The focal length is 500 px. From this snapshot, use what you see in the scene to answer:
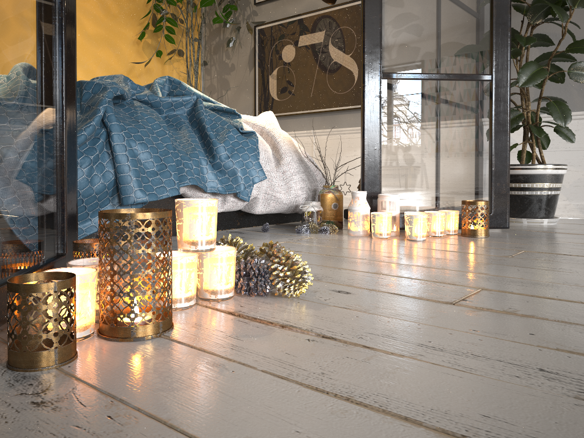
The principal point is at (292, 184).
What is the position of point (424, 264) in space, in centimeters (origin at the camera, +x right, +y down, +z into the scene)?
(36, 22, 137)

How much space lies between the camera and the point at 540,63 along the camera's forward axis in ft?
8.31

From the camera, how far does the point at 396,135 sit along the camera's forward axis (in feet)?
6.99

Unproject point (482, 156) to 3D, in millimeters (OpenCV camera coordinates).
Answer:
(819, -120, 2165)

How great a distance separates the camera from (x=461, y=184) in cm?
216

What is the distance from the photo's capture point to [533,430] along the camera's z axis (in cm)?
48

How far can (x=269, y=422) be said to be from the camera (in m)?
0.50

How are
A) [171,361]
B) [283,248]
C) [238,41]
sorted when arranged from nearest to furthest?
[171,361] < [283,248] < [238,41]

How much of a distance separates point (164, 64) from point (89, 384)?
167 inches

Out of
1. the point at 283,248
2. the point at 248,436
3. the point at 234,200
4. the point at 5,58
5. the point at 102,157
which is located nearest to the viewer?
the point at 248,436

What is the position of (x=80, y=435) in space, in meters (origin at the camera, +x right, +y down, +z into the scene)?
(-0.20, 0.23, 0.47)

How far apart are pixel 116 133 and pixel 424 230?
1.12 m

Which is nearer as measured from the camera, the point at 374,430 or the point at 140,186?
the point at 374,430

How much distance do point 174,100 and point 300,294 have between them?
50.9 inches

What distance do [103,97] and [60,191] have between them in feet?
2.12

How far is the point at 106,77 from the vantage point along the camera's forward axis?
1981 mm

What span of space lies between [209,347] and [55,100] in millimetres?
626

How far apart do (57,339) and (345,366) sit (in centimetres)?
37

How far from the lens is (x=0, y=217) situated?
785mm

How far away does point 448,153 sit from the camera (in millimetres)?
2153

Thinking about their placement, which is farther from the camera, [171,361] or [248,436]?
[171,361]

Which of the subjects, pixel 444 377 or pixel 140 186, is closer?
pixel 444 377

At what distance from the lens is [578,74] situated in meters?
2.37
